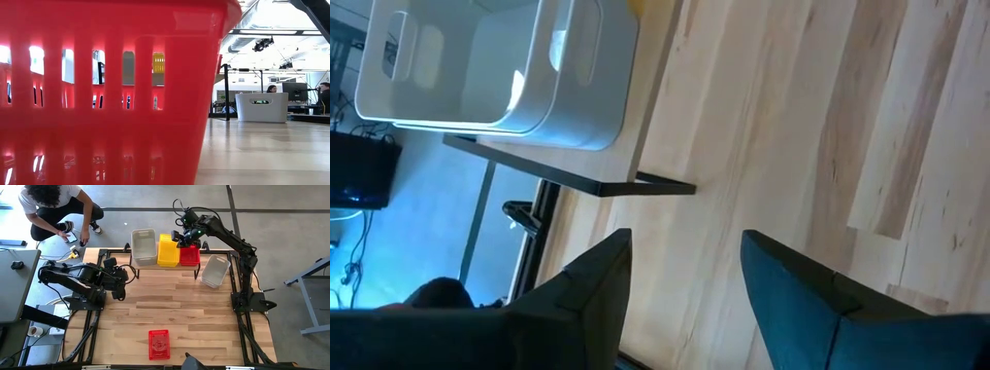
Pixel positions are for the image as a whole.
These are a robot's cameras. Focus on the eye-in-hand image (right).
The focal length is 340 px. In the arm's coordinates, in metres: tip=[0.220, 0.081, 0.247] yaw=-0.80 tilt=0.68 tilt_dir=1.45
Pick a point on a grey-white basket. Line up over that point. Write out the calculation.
Grey-white basket: pixel (506, 71)
Where the gripper would land: (789, 242)
Gap right in the image ~ -0.229 m
Gap up in the image ~ 0.166 m
Image right, in the arm's axes = (cos(yaw), sin(yaw)) = (cos(-0.80), sin(-0.80)) = (0.697, -0.717)
Image up, in the arm's axes = (-sin(yaw), cos(yaw)) = (0.717, 0.697)
Move = gap right * image right + gap up * image up = -0.229 * (0.697, -0.717) + 0.166 * (0.717, 0.697) = (-0.041, 0.280) m
Goal = tip + move = (0.220, 0.081) + (-0.041, 0.280) = (0.179, 0.361) m
Distance to move = sqrt((-0.041)**2 + 0.280**2) = 0.283 m
Lined up before the move (within 0.02 m)? 0.283 >= 0.02, so no
